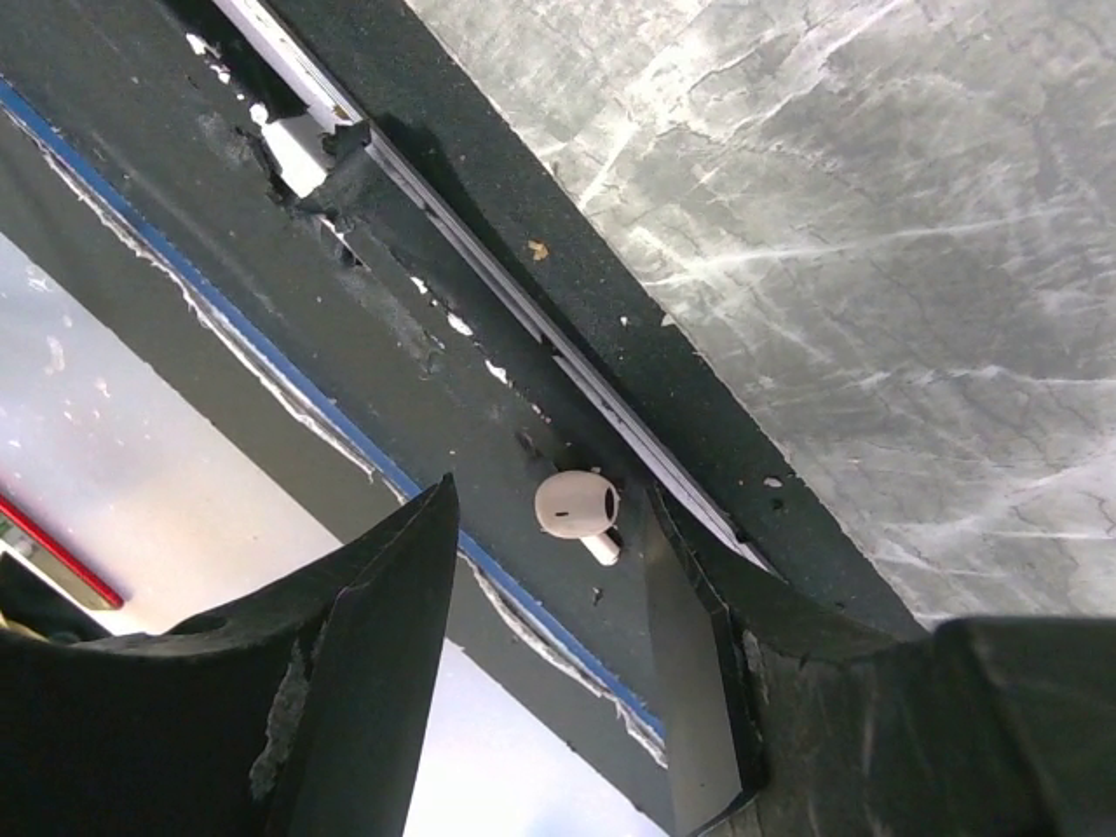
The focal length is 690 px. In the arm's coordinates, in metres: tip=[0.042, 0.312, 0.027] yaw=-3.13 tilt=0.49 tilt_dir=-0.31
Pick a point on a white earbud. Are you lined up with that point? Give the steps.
White earbud: at (576, 501)
Going straight down, the gripper lands at: (558, 482)
Offset right in the picture ≈ 0.005 m
Offset up in the picture ≈ -0.002 m
Picture right, in the arm's axes = (cos(yaw), sin(yaw)) = (cos(-3.13), sin(-3.13)) = (-1.000, -0.012)
Picture up, in the arm's axes = (-sin(yaw), cos(yaw)) = (0.012, -1.000)
Move = offset right × picture right + offset up × picture up = 0.005 × (-1.000, -0.012) + (-0.002) × (0.012, -1.000) = (-0.005, 0.002) m
New position = tip + move = (0.042, 0.312) + (-0.005, 0.002) = (0.037, 0.314) m
Distance to move = √((-0.005)² + 0.002²) = 0.005 m
Lined up (within 0.02 m)? 0.005 < 0.02, so yes
